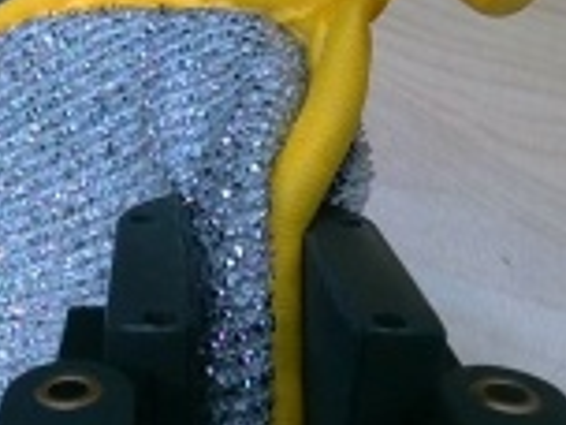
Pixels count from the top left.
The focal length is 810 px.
Which is more close to camera, the surface at 493,147 or the surface at 281,382?
(A) the surface at 281,382
(B) the surface at 493,147
Answer: A
Can you tell how far the surface at 381,423 is from the camera?
(A) 153 millimetres
(B) 80 millimetres
(C) 41 millimetres
Answer: B
Depth-wise, the surface at 418,20 or the surface at 113,50: which comes first?
(A) the surface at 418,20
(B) the surface at 113,50
Answer: B
How far back from the lens is the surface at 433,16?
(A) 495 millimetres
(B) 966 millimetres
(C) 1887 millimetres
(D) 254 millimetres
Answer: D
What's the depth to the surface at 109,27?
(A) 220 millimetres
(B) 107 millimetres
(C) 450 millimetres
Answer: B
